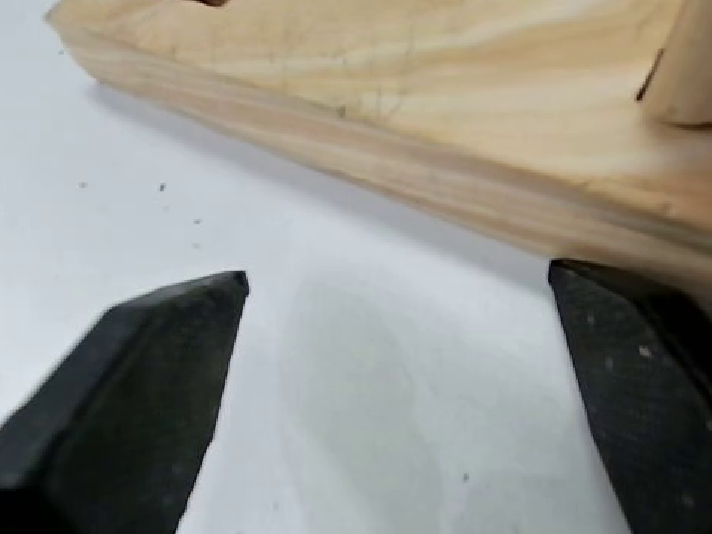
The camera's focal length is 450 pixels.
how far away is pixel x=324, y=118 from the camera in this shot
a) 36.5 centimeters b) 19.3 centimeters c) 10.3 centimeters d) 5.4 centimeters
c
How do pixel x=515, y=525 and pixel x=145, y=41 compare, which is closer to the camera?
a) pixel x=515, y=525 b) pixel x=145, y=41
a
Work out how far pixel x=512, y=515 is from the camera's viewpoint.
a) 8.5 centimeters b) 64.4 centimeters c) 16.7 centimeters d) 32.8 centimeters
a
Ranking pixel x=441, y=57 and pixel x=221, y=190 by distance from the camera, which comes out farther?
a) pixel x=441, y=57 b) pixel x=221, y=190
b
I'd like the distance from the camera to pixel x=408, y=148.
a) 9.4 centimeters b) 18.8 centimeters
a
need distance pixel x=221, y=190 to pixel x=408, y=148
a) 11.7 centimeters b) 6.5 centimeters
b
